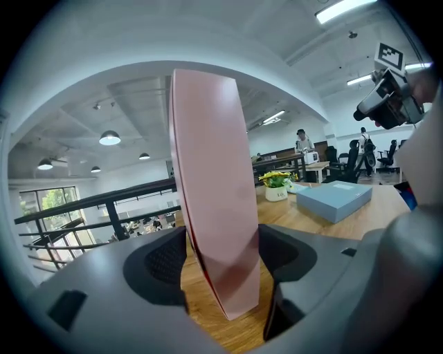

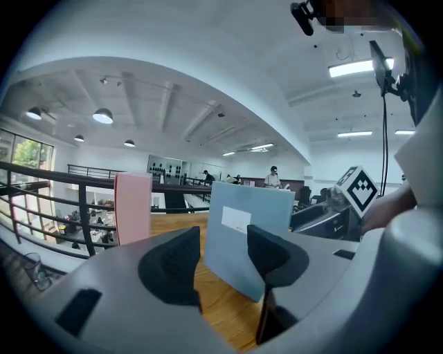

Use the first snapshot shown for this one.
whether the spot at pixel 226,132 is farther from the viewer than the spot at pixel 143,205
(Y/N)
N
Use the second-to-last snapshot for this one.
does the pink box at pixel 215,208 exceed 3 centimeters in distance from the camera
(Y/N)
Y
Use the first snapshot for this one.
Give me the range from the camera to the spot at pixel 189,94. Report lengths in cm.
5.8
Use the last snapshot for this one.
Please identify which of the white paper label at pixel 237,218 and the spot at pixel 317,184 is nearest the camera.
white paper label at pixel 237,218
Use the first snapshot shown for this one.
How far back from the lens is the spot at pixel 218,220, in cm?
6.6
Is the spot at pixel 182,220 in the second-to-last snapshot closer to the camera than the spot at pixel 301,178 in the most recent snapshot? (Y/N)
Y
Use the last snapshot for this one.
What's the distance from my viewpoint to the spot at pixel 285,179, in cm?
488.0
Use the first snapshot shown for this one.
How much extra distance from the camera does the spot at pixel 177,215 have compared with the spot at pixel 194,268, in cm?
38.4
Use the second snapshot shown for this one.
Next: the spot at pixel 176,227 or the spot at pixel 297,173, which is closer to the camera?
spot at pixel 176,227
